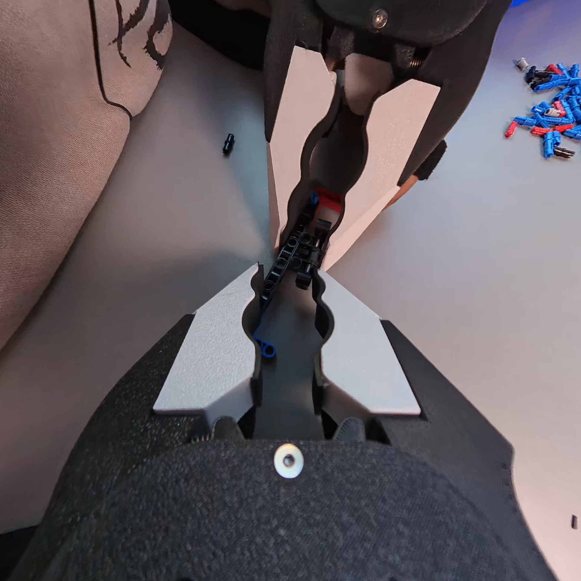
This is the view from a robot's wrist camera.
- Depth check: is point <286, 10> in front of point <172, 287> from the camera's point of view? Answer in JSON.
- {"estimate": true}
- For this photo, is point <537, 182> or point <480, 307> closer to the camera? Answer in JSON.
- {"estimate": "point <480, 307>"}
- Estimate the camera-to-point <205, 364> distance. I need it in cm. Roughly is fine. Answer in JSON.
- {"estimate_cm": 7}
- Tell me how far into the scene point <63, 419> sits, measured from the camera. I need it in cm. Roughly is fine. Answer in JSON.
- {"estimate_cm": 13}
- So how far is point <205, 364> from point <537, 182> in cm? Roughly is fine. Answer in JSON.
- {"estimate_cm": 27}
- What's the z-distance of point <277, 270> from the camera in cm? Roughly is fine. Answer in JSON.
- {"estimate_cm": 15}
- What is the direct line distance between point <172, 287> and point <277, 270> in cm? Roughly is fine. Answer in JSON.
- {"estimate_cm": 7}
